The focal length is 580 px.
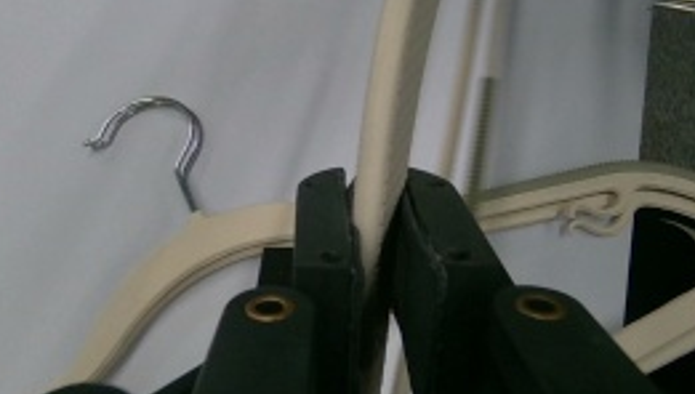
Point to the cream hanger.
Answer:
(398, 75)

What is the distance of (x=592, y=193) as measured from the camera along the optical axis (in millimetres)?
254

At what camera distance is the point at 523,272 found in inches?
9.43

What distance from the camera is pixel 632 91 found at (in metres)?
0.283

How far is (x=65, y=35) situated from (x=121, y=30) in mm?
32

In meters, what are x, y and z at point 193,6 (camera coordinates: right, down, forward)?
(-0.087, -0.107, 0.318)

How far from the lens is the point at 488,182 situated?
0.261 m

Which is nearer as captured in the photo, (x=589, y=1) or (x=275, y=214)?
(x=275, y=214)

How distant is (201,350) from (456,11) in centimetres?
21.5

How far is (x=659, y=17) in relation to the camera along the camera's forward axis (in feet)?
3.915

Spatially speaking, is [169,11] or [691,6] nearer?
[169,11]

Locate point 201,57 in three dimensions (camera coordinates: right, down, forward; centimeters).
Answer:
(-7.8, -7.4, 30.0)

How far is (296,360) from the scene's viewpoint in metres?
0.063

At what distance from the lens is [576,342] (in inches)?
2.65

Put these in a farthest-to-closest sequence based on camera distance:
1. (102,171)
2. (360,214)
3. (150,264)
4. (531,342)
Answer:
1. (102,171)
2. (150,264)
3. (360,214)
4. (531,342)

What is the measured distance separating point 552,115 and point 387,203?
0.682 feet

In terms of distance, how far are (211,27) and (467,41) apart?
0.449 ft

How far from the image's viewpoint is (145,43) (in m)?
0.306
